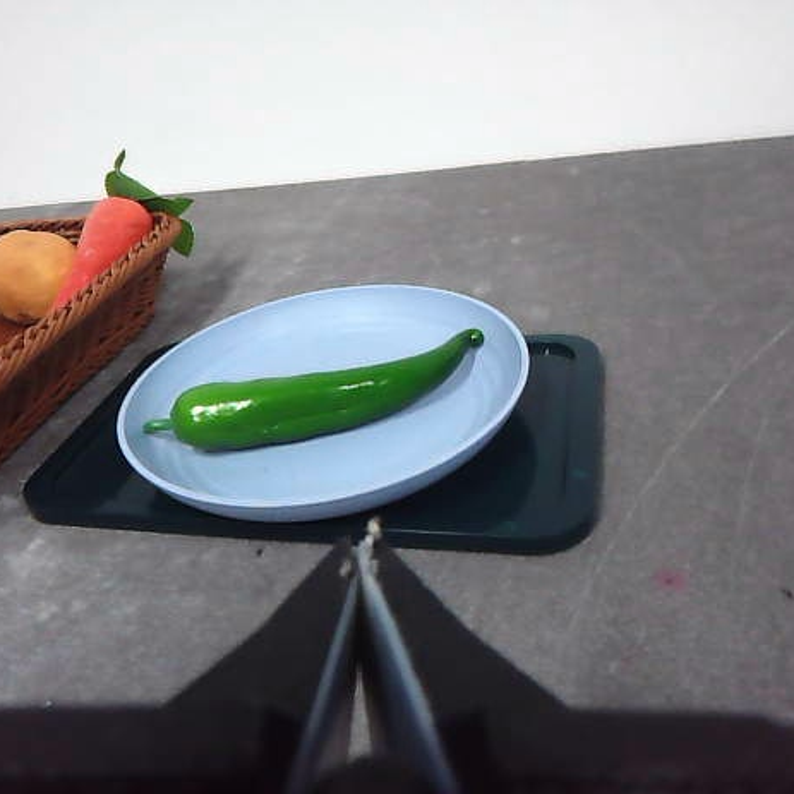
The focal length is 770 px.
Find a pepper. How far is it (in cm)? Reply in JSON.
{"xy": [268, 410], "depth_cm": 36.0}
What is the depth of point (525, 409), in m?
0.377
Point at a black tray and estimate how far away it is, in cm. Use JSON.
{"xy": [523, 498], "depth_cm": 31.8}
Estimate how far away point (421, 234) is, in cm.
60.5
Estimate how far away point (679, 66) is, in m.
0.653
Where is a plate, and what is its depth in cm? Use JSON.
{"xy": [333, 475], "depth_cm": 34.7}
